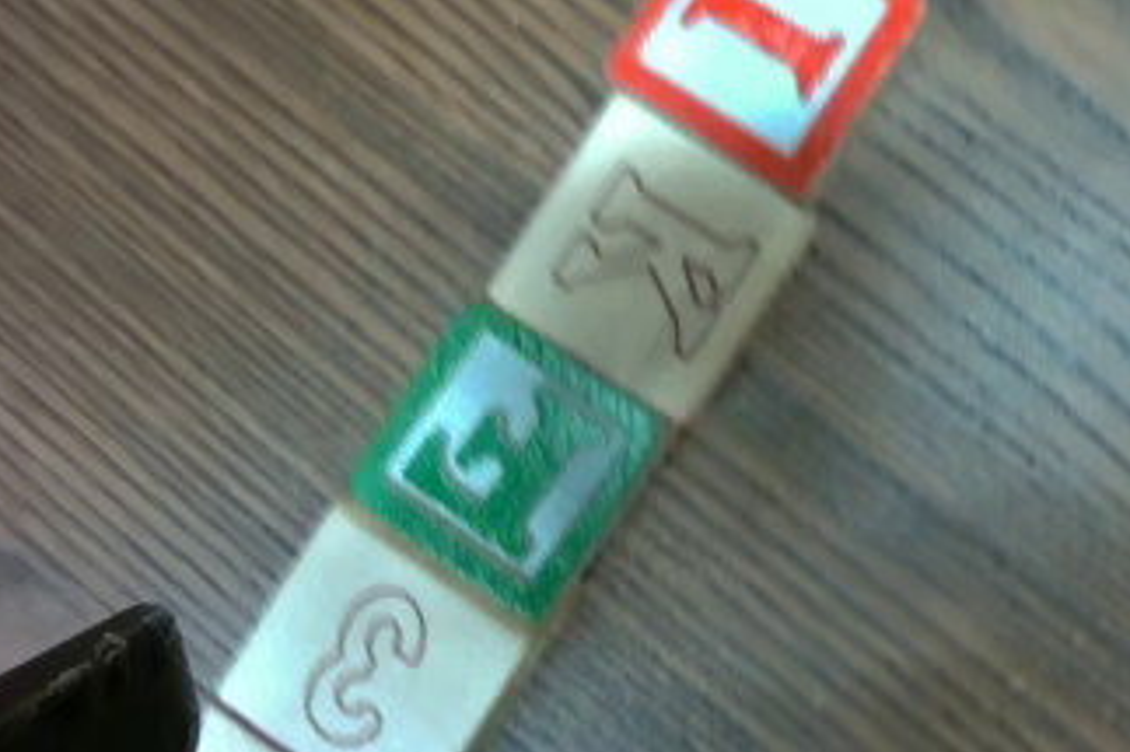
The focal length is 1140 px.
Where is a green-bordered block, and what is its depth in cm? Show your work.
Position in the image: (512, 452)
Opposite edges: (407, 392), (610, 530)
Size in pixels = √((610 - 407)² + (530 - 392)²) = 245 px
Actual size ≈ 3.0 cm
Depth = focal length × actual size / size in pixels = 1140 × 3.0 / 245 = 14.0 cm
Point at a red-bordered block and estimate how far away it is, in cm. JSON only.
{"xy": [778, 22], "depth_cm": 13.9}
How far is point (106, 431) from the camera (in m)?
0.173
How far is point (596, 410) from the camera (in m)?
0.138
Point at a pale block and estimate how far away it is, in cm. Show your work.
Position in the image: (379, 662)
Opposite edges: (273, 601), (473, 736)
Size in pixels = √((473 - 273)² + (736 - 601)²) = 241 px
Actual size ≈ 3.0 cm
Depth = focal length × actual size / size in pixels = 1140 × 3.0 / 241 = 14.2 cm
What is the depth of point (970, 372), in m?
0.165
